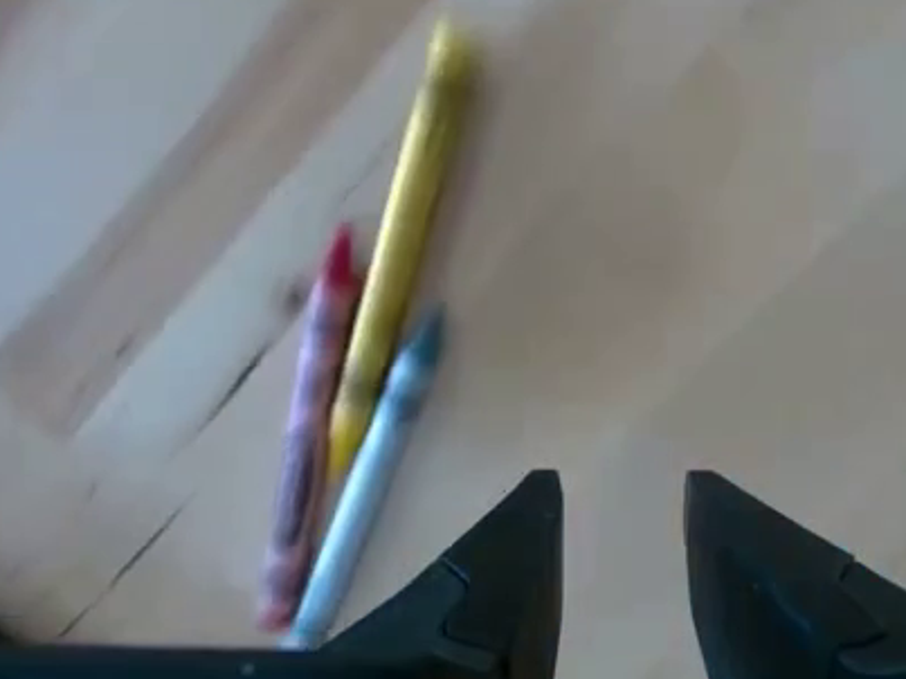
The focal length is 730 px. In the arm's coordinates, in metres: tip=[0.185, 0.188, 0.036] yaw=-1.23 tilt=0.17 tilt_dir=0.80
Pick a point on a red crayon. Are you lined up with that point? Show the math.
Red crayon: pixel (327, 318)
Going straight down, the gripper lands at: (629, 427)
Error right in the image: about -0.062 m
Error up in the image: about 0.024 m
Image right, in the arm's axes = (cos(yaw), sin(yaw)) = (cos(-1.23), sin(-1.23)) = (0.334, -0.942)
Image up, in the arm's axes = (-sin(yaw), cos(yaw)) = (0.942, 0.334)
Move = error right * image right + error up * image up = -0.062 * (0.334, -0.942) + 0.024 * (0.942, 0.334) = (0.002, 0.066) m
Goal = tip + move = (0.185, 0.188) + (0.002, 0.066) = (0.187, 0.254) m
Length of the move = sqrt(0.002^2 + 0.066^2) = 0.066 m
Lined up (within 0.02 m)? 0.066 >= 0.02, so no
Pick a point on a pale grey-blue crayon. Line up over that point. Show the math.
Pale grey-blue crayon: pixel (412, 372)
Going straight down, the gripper lands at: (629, 427)
Error right in the image: about -0.045 m
Error up in the image: about 0.013 m
Image right, in the arm's axes = (cos(yaw), sin(yaw)) = (cos(-1.23), sin(-1.23)) = (0.334, -0.942)
Image up, in the arm's axes = (-sin(yaw), cos(yaw)) = (0.942, 0.334)
Move = error right * image right + error up * image up = -0.045 * (0.334, -0.942) + 0.013 * (0.942, 0.334) = (-0.003, 0.047) m
Goal = tip + move = (0.185, 0.188) + (-0.003, 0.047) = (0.182, 0.235) m
Length of the move = sqrt((-0.003)^2 + 0.047^2) = 0.047 m
Lined up before the move (within 0.02 m)? 0.047 >= 0.02, so no
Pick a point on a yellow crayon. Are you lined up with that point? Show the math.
Yellow crayon: pixel (432, 129)
Going straight down, the gripper lands at: (629, 427)
Error right in the image: about -0.039 m
Error up in the image: about 0.061 m
Image right, in the arm's axes = (cos(yaw), sin(yaw)) = (cos(-1.23), sin(-1.23)) = (0.334, -0.942)
Image up, in the arm's axes = (-sin(yaw), cos(yaw)) = (0.942, 0.334)
Move = error right * image right + error up * image up = -0.039 * (0.334, -0.942) + 0.061 * (0.942, 0.334) = (0.044, 0.057) m
Goal = tip + move = (0.185, 0.188) + (0.044, 0.057) = (0.229, 0.245) m
Length of the move = sqrt(0.044^2 + 0.057^2) = 0.072 m
Lined up (within 0.02 m)? 0.072 >= 0.02, so no
